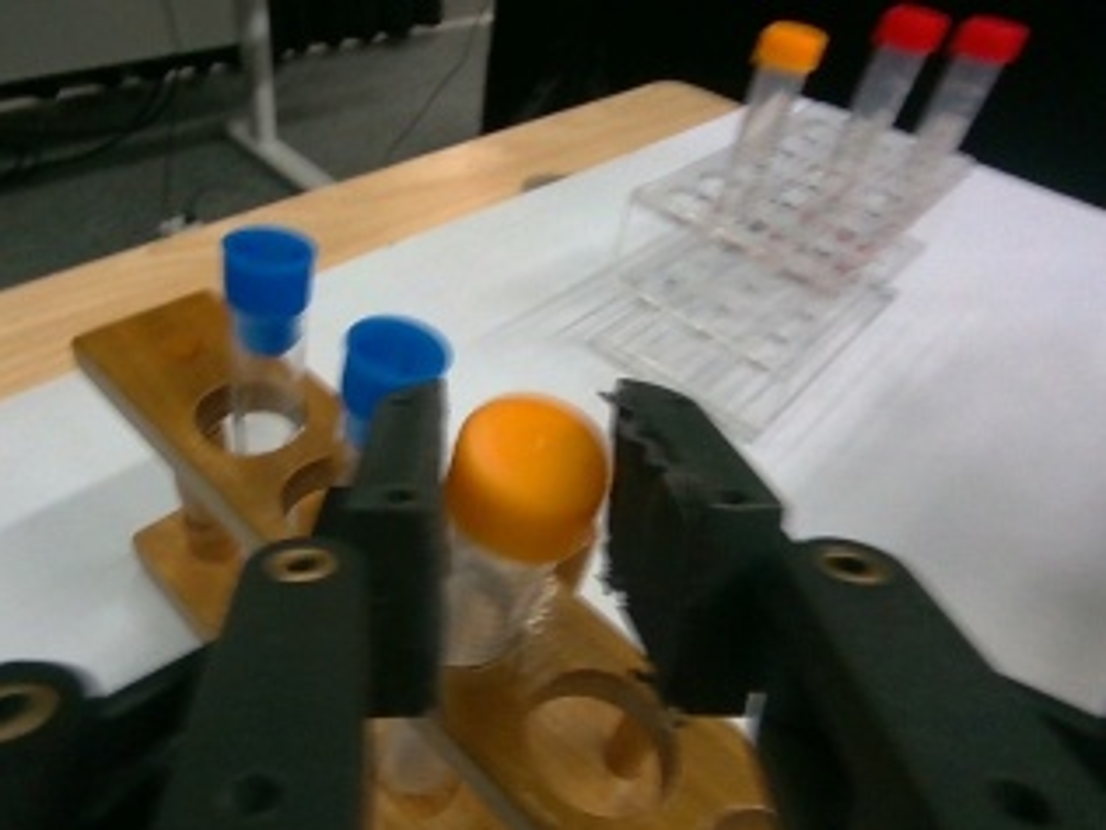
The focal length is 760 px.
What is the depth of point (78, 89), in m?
1.923
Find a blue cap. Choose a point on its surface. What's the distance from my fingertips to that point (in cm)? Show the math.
Where the fingertips would meet: at (523, 471), depth ≈ 11.4 cm
Blue cap: at (264, 253), depth ≈ 13.4 cm
Ahead = object depth - fingertip depth = 13.4 - 11.4 = 2.0 cm
Right of the fingertips ≈ -4.4 cm
Down from the fingertips ≈ -3.7 cm
Total distance = √(ahead² + right² + down²) = √(2.0² + (-4.4)² + (-3.7)²) = 6.1 cm
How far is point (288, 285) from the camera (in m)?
0.133
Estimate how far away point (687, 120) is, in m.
0.584
